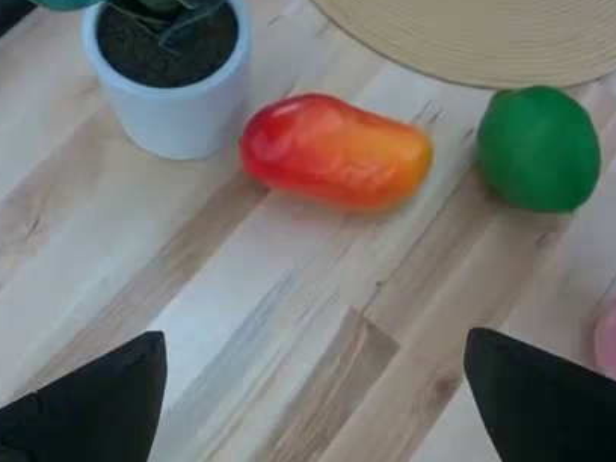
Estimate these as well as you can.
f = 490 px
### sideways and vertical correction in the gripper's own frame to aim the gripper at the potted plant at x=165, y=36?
left by 67 mm, up by 82 mm

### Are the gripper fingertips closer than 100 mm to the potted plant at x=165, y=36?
no

